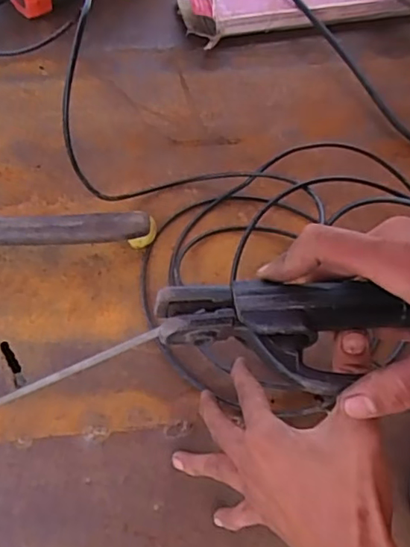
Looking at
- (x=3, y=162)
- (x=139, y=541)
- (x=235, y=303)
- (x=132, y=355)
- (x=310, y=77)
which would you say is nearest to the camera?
(x=235, y=303)

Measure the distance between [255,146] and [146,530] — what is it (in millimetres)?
376

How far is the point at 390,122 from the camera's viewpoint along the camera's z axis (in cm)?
60.9

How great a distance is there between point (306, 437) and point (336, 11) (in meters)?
0.52

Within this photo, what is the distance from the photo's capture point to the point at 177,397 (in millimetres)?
465

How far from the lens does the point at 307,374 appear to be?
11.22 inches

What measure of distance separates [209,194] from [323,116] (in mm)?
169

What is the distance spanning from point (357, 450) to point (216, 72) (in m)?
0.45

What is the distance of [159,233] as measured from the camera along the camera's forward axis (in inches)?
20.89

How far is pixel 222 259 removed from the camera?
20.66 inches

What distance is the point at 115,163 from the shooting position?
56.1 cm

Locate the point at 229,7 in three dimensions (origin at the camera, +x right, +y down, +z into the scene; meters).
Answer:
(0.031, -0.319, 0.623)

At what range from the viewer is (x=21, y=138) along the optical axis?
55.2cm

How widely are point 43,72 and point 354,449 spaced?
0.50m

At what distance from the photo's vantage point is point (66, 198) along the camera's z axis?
53.5 centimetres

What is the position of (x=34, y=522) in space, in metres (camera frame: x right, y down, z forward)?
(-0.128, 0.184, 0.418)

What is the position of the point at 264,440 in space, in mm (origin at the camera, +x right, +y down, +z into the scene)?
(35, 101, 353)

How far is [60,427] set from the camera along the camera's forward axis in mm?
443

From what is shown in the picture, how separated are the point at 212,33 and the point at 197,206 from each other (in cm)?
23.3

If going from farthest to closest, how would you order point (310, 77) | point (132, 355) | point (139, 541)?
point (310, 77), point (132, 355), point (139, 541)

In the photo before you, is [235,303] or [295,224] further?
[295,224]

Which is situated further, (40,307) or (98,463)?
(40,307)

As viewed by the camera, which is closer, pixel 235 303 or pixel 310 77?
pixel 235 303
